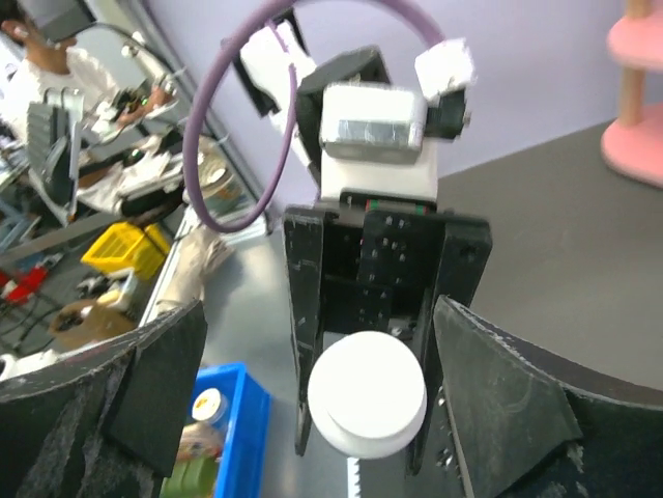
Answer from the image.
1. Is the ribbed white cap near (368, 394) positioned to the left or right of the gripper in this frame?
right
